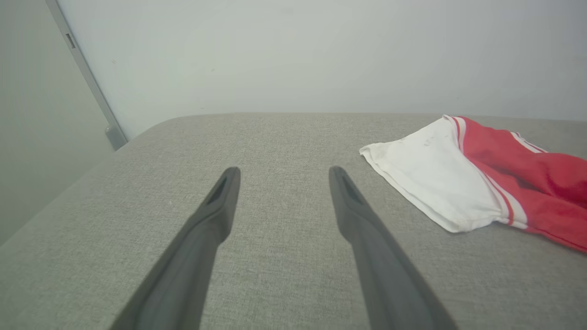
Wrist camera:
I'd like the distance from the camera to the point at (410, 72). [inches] In camera coordinates, the point at (410, 72) has a depth of 20.7in.
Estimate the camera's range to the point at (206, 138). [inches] Along the camera's viewing axis, the point at (206, 138) is 14.3in out.
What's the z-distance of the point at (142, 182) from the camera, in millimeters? In camera coordinates, the point at (142, 182) has a depth of 281mm.
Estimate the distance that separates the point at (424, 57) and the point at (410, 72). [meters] Going straight from the point at (424, 57) to the point at (410, 72) covers 0.041m.
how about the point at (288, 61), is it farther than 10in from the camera yep
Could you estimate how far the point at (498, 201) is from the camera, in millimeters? The z-distance from the camera to the point at (498, 201) is 191mm.
